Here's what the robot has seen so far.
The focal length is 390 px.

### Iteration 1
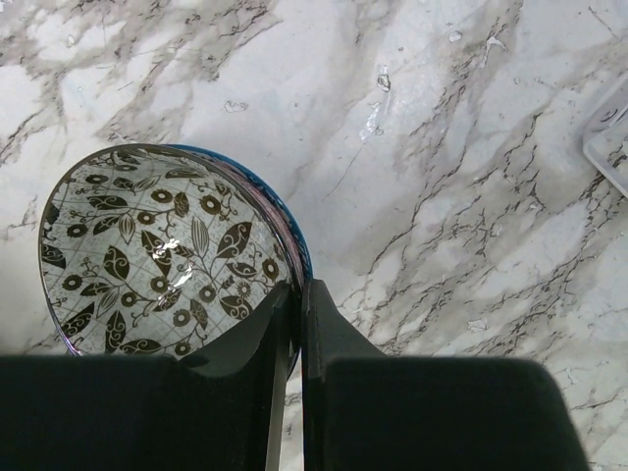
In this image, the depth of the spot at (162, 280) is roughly 19.1 centimeters.

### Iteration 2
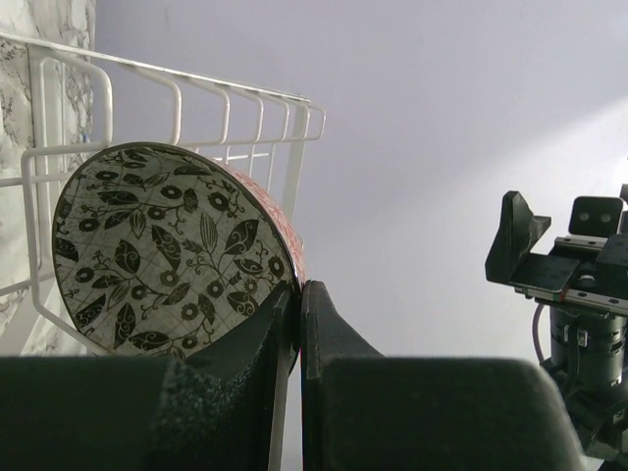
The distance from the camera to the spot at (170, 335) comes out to 18.7 centimeters.
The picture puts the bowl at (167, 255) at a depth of 18.5 centimeters.
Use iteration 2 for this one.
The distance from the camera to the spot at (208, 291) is 18.6 centimeters.
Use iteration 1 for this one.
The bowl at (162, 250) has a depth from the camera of 19.0 centimeters.
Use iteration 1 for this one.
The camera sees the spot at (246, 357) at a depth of 7.5 centimeters.
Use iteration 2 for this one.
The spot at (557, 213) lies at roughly 72.8 centimeters from the camera.
